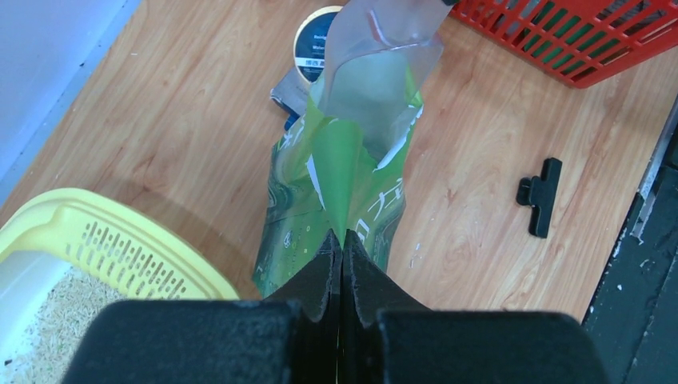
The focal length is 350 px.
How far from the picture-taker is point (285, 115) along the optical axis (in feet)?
1.480

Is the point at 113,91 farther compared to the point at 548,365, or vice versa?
the point at 113,91

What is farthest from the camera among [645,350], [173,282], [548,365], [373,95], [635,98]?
[635,98]

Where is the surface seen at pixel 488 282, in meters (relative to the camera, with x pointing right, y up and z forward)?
(0.172, -0.104, 0.415)

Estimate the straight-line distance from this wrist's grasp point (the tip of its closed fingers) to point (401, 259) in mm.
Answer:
287

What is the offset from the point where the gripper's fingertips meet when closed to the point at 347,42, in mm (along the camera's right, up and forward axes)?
(2, 87, 6)

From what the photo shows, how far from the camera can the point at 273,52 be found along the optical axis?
46.5 centimetres

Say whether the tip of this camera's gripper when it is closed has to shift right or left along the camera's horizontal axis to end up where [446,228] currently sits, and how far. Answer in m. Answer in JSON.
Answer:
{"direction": "right", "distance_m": 0.126}

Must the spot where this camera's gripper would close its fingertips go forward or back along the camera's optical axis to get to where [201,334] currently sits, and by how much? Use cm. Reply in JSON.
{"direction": "back", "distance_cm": 11.8}

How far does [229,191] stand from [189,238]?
0.246 ft

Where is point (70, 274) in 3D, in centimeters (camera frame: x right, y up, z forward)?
(-33.8, -9.7, 42.0)

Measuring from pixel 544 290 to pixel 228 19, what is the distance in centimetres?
54.1

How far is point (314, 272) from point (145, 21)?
53.6 centimetres

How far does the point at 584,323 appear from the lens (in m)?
0.404

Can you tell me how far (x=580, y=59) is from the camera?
0.389 meters

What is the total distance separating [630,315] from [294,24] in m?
0.558

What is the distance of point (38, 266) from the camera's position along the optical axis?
39.9 cm

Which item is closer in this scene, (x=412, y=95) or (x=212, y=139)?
(x=412, y=95)

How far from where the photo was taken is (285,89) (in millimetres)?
419

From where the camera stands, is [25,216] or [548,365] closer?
[548,365]

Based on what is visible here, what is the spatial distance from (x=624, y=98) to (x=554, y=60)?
0.120 metres

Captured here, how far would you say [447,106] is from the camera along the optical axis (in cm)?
44.9

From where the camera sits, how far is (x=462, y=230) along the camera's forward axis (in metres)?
0.425

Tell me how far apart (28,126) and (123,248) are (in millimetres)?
286

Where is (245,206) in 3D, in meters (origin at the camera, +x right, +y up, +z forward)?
(-0.126, -0.013, 0.434)

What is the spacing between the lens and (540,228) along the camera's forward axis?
416 mm

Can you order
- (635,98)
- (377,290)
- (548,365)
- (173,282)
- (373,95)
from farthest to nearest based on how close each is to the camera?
(635,98) > (173,282) > (373,95) > (377,290) > (548,365)
